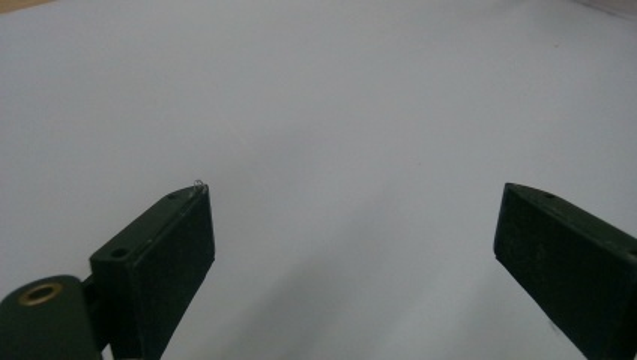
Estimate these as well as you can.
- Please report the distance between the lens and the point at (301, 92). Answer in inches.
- Close to 9.0 inches.
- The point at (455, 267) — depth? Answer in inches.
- 6.0 inches.
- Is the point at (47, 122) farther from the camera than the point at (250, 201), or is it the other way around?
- That would be the point at (47, 122).
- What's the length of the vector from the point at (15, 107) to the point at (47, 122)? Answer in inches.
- Roughly 1.1 inches in a straight line.
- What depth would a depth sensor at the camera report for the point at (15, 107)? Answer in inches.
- Close to 8.2 inches.
